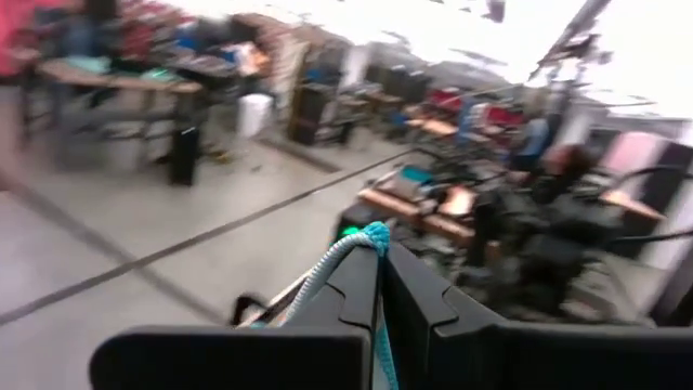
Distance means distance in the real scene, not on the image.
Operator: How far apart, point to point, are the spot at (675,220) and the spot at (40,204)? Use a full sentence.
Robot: A string stretched from the spot at (675,220) to the spot at (40,204) would measure 5.57m.
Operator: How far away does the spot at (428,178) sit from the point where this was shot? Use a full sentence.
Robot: From the lens, the spot at (428,178) is about 2.33m away.
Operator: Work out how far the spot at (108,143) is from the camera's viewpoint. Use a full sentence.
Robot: The camera is separated from the spot at (108,143) by 3.89m.
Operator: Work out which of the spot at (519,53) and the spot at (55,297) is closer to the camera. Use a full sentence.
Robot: Of the two, the spot at (519,53) and the spot at (55,297), the one nearest the camera is the spot at (55,297).
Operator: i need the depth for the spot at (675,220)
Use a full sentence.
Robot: The z-distance from the camera to the spot at (675,220) is 3.46m.
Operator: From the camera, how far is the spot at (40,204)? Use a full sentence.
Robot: In this image, the depth of the spot at (40,204) is roughly 2.51m.
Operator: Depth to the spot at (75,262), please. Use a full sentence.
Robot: The depth of the spot at (75,262) is 2.06m.
